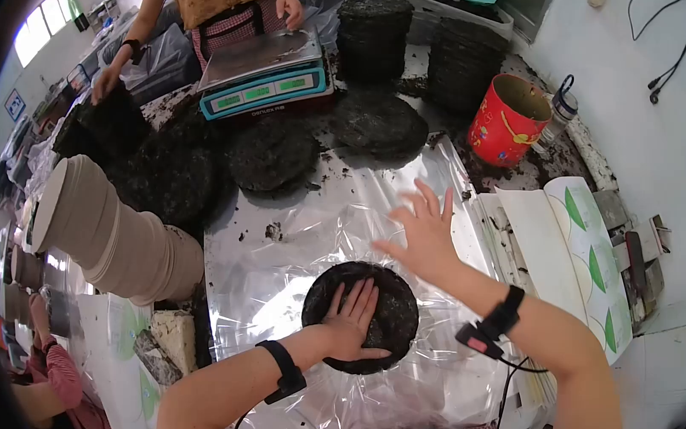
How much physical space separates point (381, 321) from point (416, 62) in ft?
2.711

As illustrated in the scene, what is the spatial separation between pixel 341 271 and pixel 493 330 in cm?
24.0

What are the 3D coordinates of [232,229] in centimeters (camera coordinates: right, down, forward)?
(-25.0, 3.3, 55.1)

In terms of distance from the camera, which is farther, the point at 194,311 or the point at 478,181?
the point at 478,181

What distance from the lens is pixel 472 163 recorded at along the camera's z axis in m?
0.579

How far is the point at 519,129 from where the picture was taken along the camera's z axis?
44.4 cm

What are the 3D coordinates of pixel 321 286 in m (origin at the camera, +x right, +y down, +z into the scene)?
(-0.033, 0.107, 0.381)

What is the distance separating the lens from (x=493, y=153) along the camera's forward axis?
0.545 m

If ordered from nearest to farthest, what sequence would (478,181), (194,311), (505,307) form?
(505,307)
(194,311)
(478,181)

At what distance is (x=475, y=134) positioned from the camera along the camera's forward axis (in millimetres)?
573

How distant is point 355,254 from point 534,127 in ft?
1.502

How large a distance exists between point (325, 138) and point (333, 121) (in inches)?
2.15

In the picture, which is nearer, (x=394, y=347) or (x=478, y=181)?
(x=394, y=347)

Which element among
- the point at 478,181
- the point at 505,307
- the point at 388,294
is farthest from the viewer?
the point at 478,181

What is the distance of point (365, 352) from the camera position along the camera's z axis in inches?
14.50

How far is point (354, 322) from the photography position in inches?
15.67

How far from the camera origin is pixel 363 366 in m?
0.349

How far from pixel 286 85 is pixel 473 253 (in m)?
0.583

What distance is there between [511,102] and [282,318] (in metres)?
0.786

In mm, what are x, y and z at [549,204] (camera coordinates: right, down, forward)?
(512, -27, 501)

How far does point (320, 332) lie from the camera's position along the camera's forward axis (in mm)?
336

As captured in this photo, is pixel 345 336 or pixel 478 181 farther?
pixel 478 181

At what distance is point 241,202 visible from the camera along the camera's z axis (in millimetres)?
621
